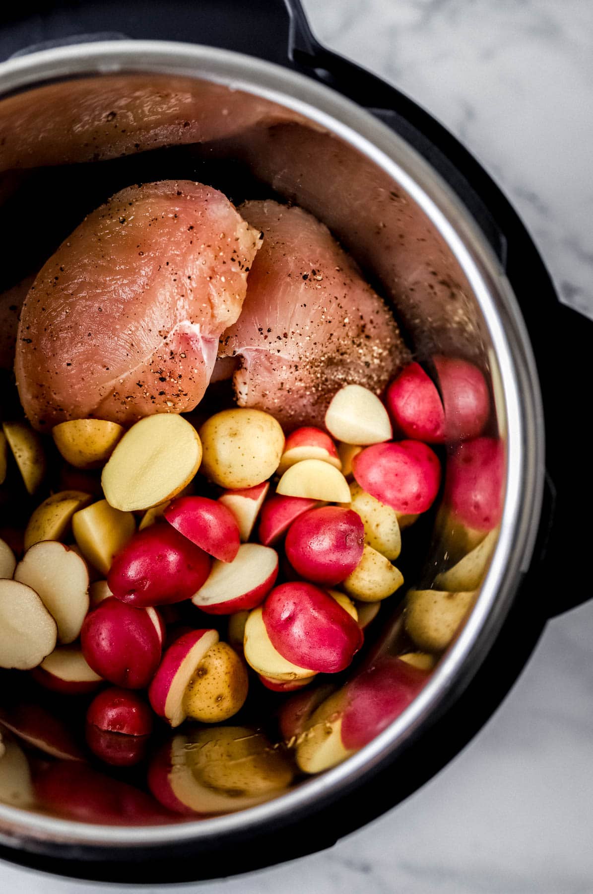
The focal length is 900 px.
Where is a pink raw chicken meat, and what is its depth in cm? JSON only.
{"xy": [133, 306], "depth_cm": 31.7}
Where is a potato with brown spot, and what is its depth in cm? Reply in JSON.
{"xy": [217, 686], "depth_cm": 31.4}
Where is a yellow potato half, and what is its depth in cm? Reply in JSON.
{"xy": [152, 462], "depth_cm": 32.2}
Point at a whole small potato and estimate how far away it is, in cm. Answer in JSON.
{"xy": [241, 448], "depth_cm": 32.9}
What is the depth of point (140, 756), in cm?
31.3
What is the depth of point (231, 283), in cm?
31.6
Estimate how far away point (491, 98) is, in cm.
35.0
